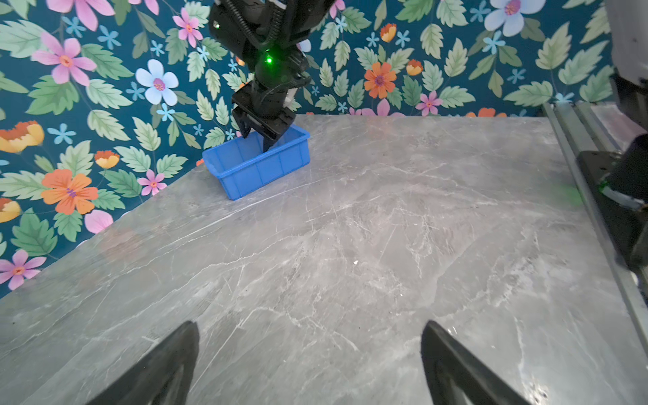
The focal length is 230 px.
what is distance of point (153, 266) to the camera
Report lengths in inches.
13.6
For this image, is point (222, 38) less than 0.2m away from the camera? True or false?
False
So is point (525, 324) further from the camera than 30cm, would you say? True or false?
False
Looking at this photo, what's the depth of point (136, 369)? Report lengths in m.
0.066
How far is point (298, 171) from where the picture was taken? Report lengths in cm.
48.3
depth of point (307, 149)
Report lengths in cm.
48.1
